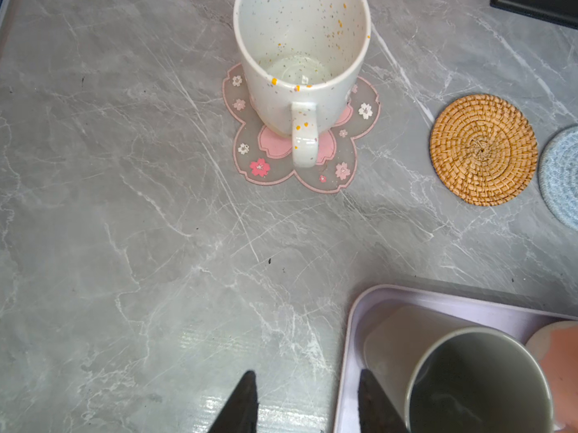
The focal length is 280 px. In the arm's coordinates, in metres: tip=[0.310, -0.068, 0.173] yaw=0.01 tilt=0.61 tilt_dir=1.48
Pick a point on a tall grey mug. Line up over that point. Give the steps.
Tall grey mug: at (462, 380)
Going straight down, the gripper lands at: (292, 315)
Gap right in the image ≈ 0.128 m
Gap up in the image ≈ -0.039 m
Image right, in the arm's axes = (cos(yaw), sin(yaw)) = (cos(0.01), sin(0.01)) = (1.000, 0.010)
Image up, in the arm's axes = (-sin(yaw), cos(yaw)) = (-0.010, 1.000)
Move = gap right · image right + gap up · image up = 0.128 · (1.000, 0.010) + (-0.039) · (-0.010, 1.000) = (0.128, -0.038) m
New position = tip + move = (0.310, -0.068) + (0.128, -0.038) = (0.438, -0.106) m
Length of the move = √(0.128² + (-0.038)²) = 0.134 m
Lined up to begin with (within 0.02 m)? 0.134 ≥ 0.02, so no
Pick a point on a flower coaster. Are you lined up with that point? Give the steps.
Flower coaster: at (261, 148)
Going straight down, the gripper lands at: (292, 315)
Gap right in the image ≈ -0.031 m
Gap up in the image ≈ 0.146 m
Image right, in the arm's axes = (cos(yaw), sin(yaw)) = (cos(0.01), sin(0.01)) = (1.000, 0.010)
Image up, in the arm's axes = (-sin(yaw), cos(yaw)) = (-0.010, 1.000)
Move = gap right · image right + gap up · image up = -0.031 · (1.000, 0.010) + 0.146 · (-0.010, 1.000) = (-0.032, 0.146) m
New position = tip + move = (0.310, -0.068) + (-0.032, 0.146) = (0.278, 0.078) m
Length of the move = √((-0.032)² + 0.146²) = 0.149 m
Lined up (within 0.02 m)? 0.149 ≥ 0.02, so no
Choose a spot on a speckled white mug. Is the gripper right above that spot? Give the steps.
Speckled white mug: at (302, 30)
Going straight down, the gripper lands at: (292, 315)
Gap right in the image ≈ 0.006 m
Gap up in the image ≈ 0.229 m
Image right, in the arm's axes = (cos(yaw), sin(yaw)) = (cos(0.01), sin(0.01)) = (1.000, 0.010)
Image up, in the arm's axes = (-sin(yaw), cos(yaw)) = (-0.010, 1.000)
Move = gap right · image right + gap up · image up = 0.006 · (1.000, 0.010) + 0.229 · (-0.010, 1.000) = (0.004, 0.229) m
New position = tip + move = (0.310, -0.068) + (0.004, 0.229) = (0.314, 0.161) m
Length of the move = √(0.004² + 0.229²) = 0.229 m
Lined up (within 0.02 m)? 0.229 ≥ 0.02, so no
